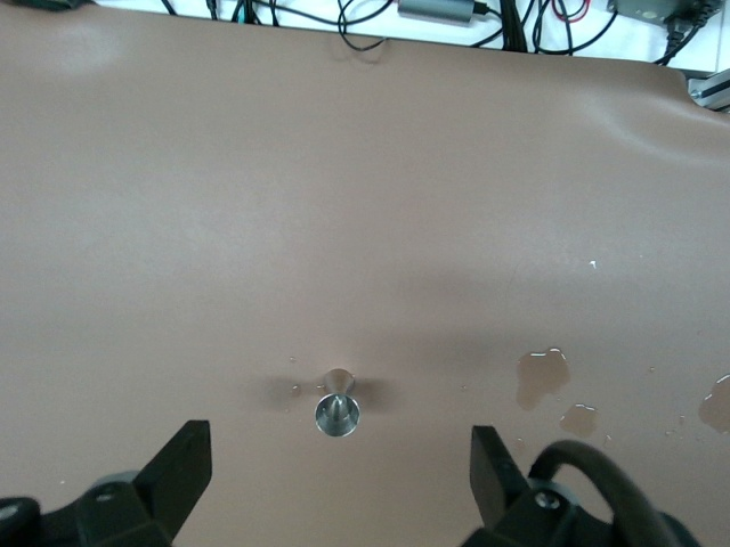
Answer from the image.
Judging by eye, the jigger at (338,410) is 47.9 cm from the camera.
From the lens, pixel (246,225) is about 56.7 cm away.
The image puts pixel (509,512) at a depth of 10.0 cm.
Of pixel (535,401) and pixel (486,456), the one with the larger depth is pixel (535,401).
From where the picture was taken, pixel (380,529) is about 60.1 cm away.
